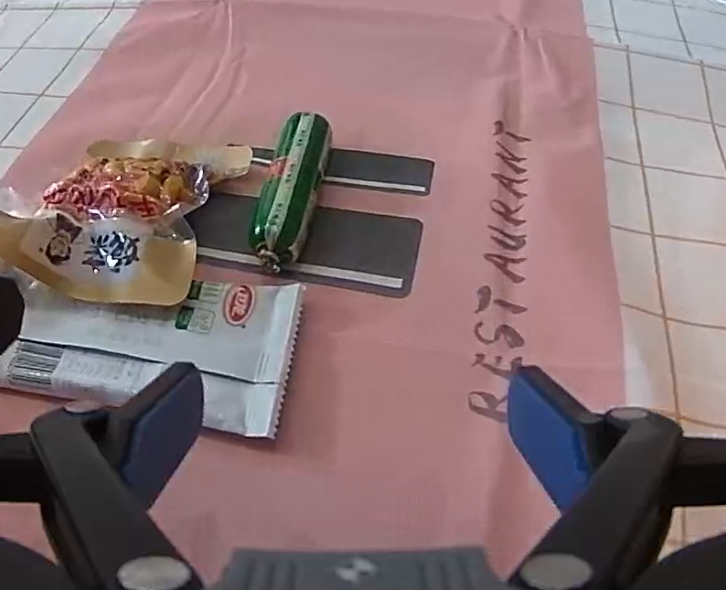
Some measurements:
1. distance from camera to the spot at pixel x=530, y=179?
0.307 metres.
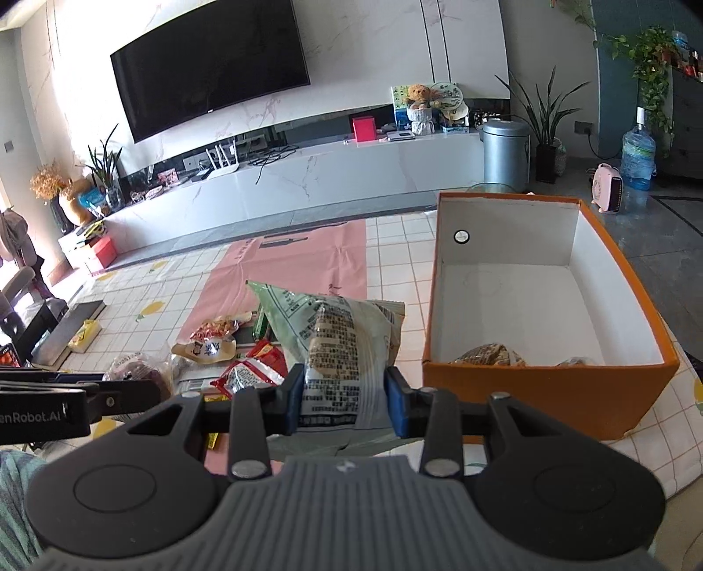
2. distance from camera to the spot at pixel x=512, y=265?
0.450 metres.
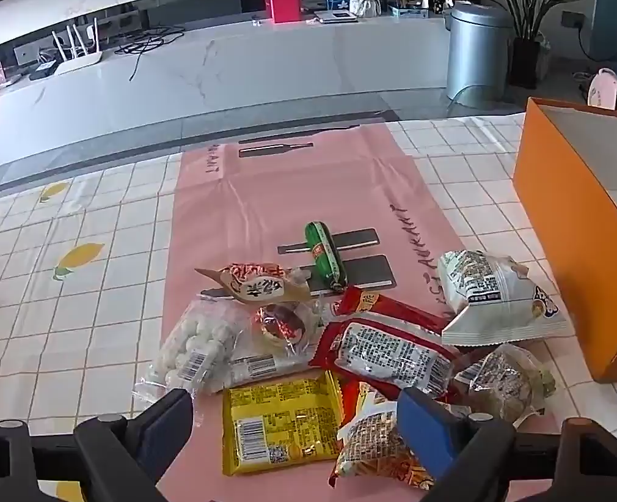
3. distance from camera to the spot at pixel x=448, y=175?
0.532 metres.
